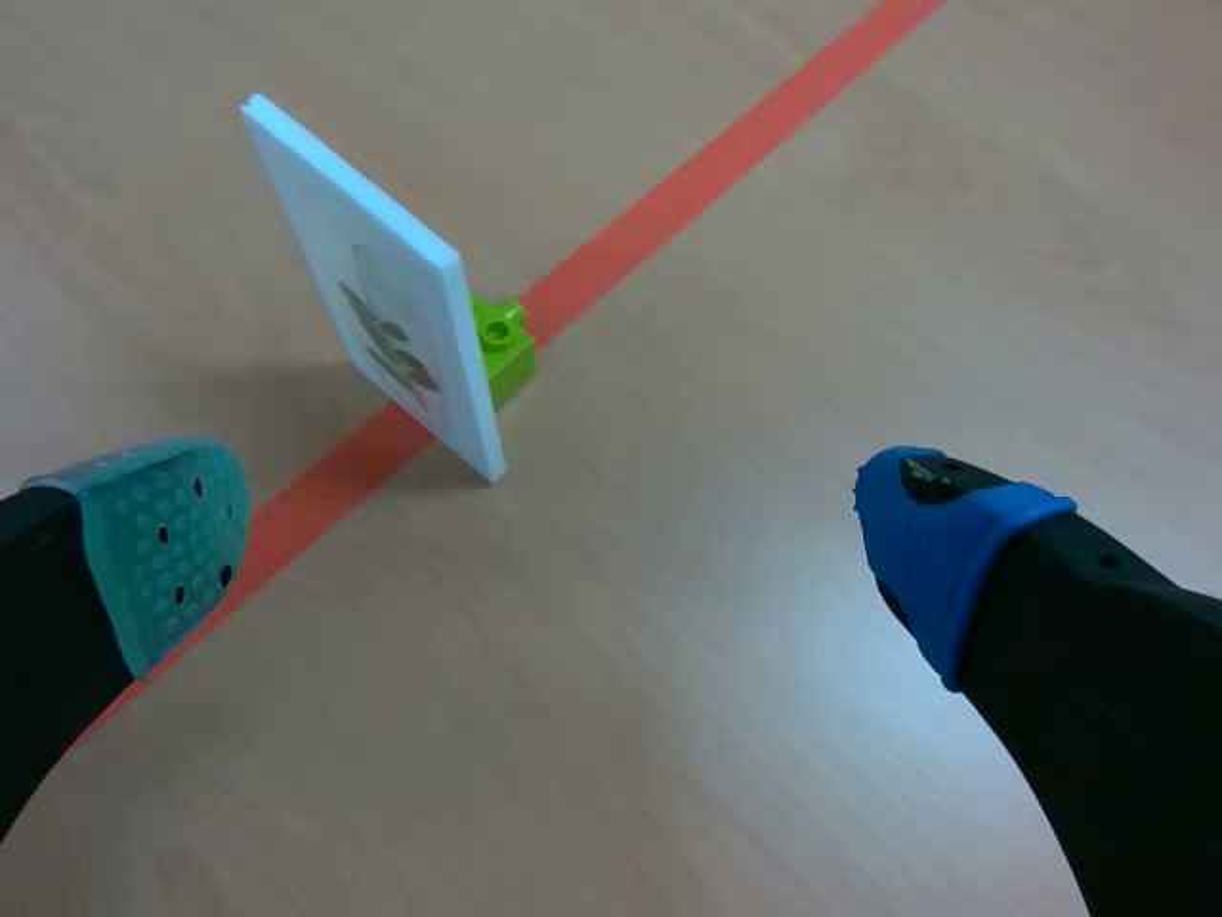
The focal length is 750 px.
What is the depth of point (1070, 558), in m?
0.076
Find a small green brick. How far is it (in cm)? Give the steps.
Pixel: (506, 348)
Opposite edges: (498, 303), (517, 391)
Apparent size = √((517 − 498)² + (391 − 303)²) = 90 px
Physical size ≈ 2.8 cm
Depth = focal length × physical size ÷ apparent size = 750 × 2.8 ÷ 90 = 23.3 cm
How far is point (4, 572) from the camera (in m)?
0.078
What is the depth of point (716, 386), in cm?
25.0
